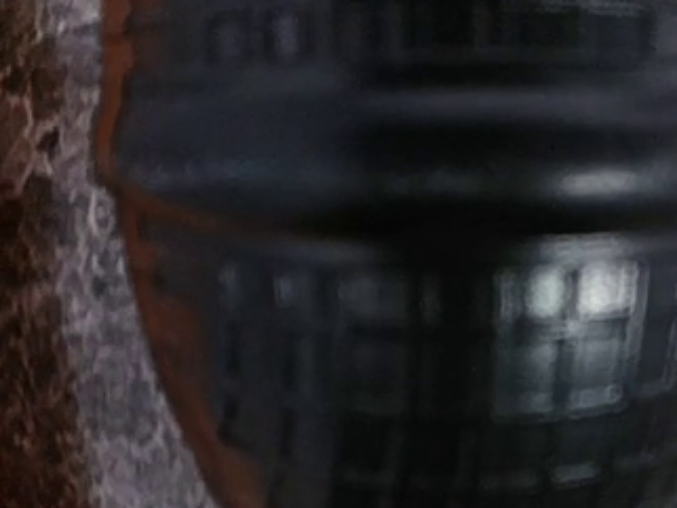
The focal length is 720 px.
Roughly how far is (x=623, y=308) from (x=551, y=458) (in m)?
0.011

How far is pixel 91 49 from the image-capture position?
4.66 inches

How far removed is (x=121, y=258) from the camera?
4.70 inches

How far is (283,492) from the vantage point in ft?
0.168

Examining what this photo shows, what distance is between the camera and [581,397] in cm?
4.4

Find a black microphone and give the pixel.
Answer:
(465, 228)

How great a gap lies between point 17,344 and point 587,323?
0.348 ft

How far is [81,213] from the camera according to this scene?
118 mm

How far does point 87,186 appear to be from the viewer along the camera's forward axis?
0.388ft

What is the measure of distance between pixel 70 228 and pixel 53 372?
0.081 feet

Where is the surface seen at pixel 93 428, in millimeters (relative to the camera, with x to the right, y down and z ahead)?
(-43, 29, 118)

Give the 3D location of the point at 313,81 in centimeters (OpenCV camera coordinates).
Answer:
(-0.2, -1.1, 4.4)

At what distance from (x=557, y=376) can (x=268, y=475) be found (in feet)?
0.073

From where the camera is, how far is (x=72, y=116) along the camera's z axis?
4.66 inches

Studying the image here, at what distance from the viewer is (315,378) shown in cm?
4.7
